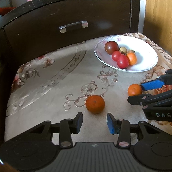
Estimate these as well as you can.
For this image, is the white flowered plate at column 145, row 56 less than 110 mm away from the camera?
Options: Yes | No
No

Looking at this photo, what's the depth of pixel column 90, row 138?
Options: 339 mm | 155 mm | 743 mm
155 mm

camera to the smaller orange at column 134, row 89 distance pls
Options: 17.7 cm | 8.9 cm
17.7 cm

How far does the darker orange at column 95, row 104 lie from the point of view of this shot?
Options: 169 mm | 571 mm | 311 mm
169 mm

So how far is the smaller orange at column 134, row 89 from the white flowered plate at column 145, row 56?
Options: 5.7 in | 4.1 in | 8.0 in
5.7 in

